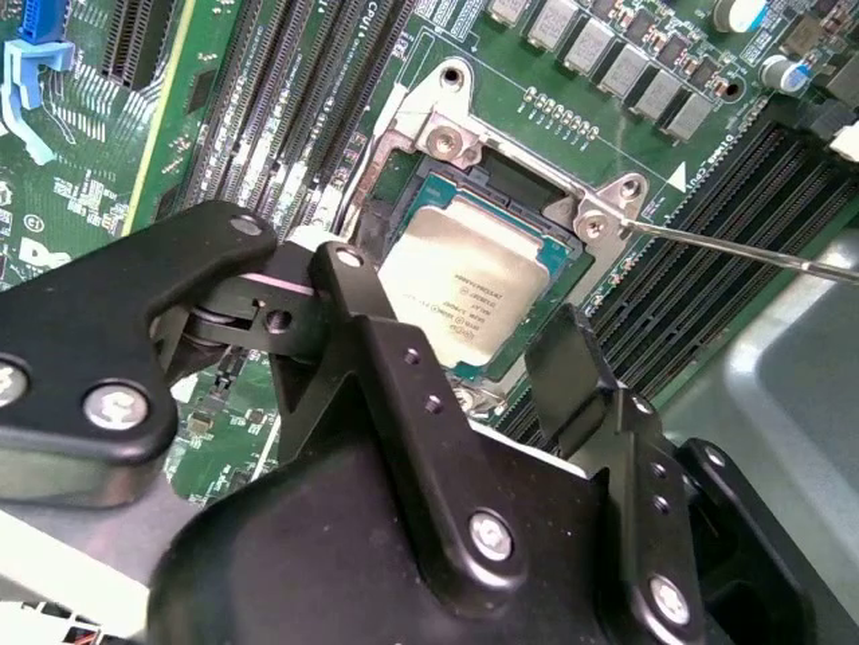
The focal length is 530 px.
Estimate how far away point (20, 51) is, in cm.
10.9
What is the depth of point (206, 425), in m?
0.187
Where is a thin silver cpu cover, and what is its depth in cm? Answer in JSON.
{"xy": [463, 276], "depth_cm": 14.8}
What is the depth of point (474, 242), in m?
0.143
